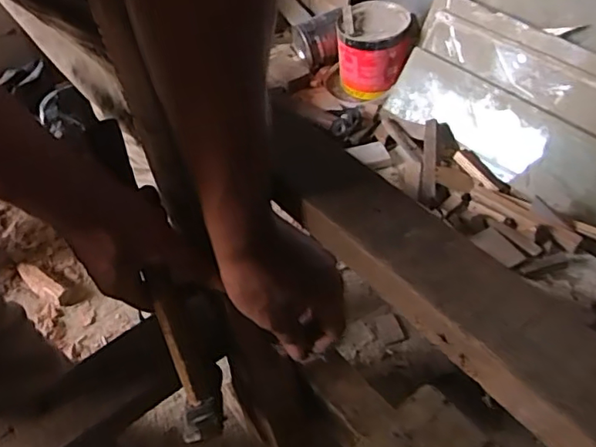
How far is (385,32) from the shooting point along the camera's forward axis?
1.125 metres

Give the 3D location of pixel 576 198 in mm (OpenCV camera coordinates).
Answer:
(458, -44, 952)

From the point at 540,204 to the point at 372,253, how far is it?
0.739 m

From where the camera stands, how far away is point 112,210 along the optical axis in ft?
1.161

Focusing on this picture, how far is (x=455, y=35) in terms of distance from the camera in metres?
1.091

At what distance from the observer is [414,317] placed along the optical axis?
0.305 metres

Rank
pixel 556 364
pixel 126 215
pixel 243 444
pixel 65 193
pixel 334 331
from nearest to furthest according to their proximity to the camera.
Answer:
1. pixel 556 364
2. pixel 65 193
3. pixel 126 215
4. pixel 334 331
5. pixel 243 444

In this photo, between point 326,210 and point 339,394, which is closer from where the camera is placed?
point 326,210

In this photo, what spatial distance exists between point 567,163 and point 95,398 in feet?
2.742

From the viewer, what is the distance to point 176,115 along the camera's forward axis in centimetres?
30.4

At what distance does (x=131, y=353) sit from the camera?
0.467 metres

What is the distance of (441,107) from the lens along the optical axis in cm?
113.1

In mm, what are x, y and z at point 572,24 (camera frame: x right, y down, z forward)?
(472, -346, 965)

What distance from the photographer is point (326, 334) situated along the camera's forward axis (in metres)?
0.429

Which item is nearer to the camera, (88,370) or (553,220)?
(88,370)

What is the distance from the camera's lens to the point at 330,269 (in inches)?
15.67

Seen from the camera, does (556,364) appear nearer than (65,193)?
Yes

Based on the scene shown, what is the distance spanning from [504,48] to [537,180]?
0.847 ft

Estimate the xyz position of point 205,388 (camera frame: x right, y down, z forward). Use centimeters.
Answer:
(-7.1, 12.3, 43.0)

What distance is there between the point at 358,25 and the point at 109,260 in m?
0.942

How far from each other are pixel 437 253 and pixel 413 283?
23 mm

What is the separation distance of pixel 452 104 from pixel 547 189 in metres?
0.251

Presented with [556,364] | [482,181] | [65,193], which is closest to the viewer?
[556,364]
